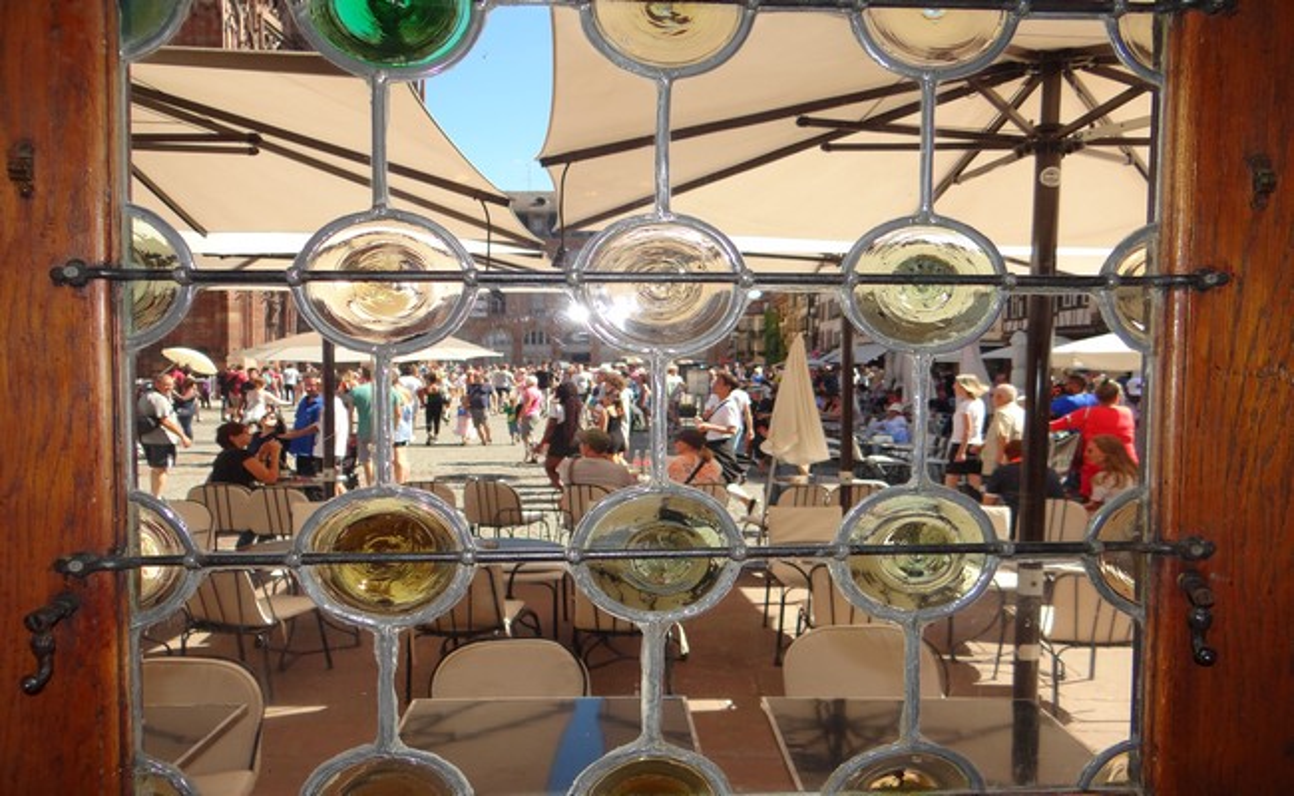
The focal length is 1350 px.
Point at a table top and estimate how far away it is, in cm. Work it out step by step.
Position in the image: (938, 725)
Edge pixels: (775, 729), (1089, 753)
Apparent span = √((1089 - 775)² + (753 - 729)²) = 315 px
Physical span ≈ 71.4 cm
Depth = focal length · physical span / apparent span = 1350 · 71.4 / 315 = 306.0 cm
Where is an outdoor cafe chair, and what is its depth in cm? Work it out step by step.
Position in the image: (857, 663)
Edge pixels: (783, 663), (942, 665)
Apparent span = √((942 - 783)² + (665 - 663)²) = 159 px
Physical span ≈ 47.8 cm
Depth = focal length · physical span / apparent span = 1350 · 47.8 / 159 = 405.8 cm
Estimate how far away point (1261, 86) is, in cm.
231.8
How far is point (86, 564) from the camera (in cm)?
223.8
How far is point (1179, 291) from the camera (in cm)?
233.8
